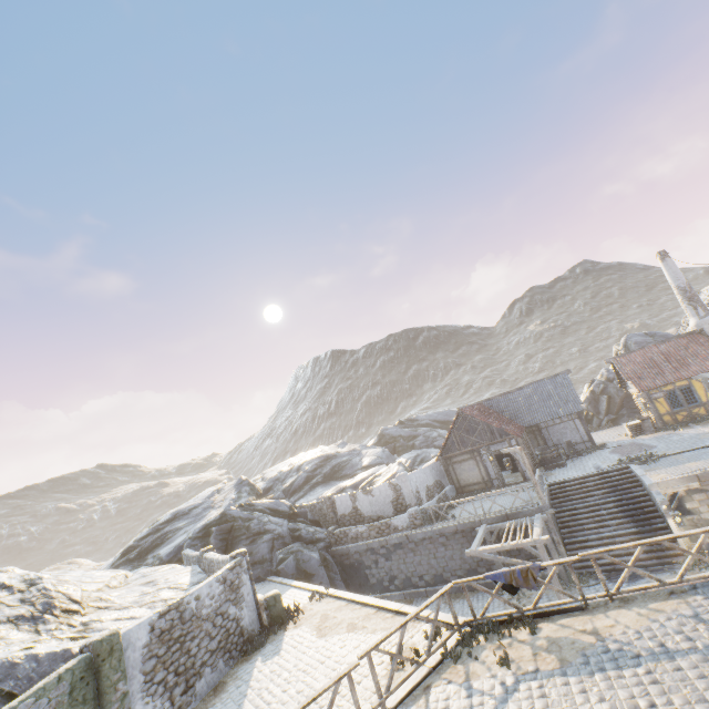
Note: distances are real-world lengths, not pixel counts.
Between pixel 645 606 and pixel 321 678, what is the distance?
861 centimetres

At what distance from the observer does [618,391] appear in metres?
33.4

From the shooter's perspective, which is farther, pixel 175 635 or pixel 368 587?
pixel 368 587

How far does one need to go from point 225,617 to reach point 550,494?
18169mm

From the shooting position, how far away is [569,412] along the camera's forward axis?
26734mm

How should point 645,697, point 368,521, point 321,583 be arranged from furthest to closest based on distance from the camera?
1. point 368,521
2. point 321,583
3. point 645,697

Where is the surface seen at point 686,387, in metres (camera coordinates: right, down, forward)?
(22.97, 2.26, 24.55)

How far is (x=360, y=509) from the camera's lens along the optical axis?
24.3 m

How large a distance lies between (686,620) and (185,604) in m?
13.6

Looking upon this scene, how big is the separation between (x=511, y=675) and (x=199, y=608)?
991cm

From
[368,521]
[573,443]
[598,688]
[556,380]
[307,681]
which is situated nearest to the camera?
[598,688]

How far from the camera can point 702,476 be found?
15.2 m

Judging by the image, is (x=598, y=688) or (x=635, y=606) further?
(x=635, y=606)

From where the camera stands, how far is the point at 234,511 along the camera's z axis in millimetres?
24812

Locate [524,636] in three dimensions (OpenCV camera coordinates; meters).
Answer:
(4.26, 7.07, 8.89)

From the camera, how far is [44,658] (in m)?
9.86

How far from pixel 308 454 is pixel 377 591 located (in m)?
20.6

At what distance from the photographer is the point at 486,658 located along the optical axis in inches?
337

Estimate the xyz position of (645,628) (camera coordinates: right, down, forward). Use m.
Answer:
(6.41, 6.04, 7.81)

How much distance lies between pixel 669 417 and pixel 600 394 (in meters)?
10.2

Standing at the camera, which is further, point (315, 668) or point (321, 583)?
point (321, 583)

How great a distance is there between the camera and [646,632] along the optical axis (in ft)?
25.3

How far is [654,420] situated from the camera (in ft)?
83.6
